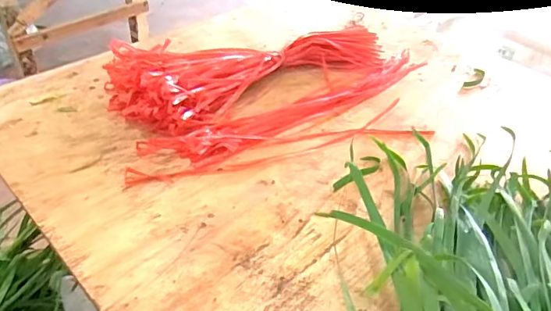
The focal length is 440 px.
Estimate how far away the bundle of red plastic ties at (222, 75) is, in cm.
49.7
